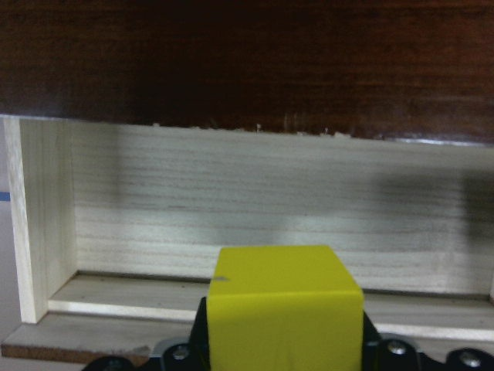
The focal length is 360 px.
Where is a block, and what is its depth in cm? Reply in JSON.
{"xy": [285, 304], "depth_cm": 11.3}
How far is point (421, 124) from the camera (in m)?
0.132
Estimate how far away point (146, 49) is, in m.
0.137
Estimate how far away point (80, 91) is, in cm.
14.1
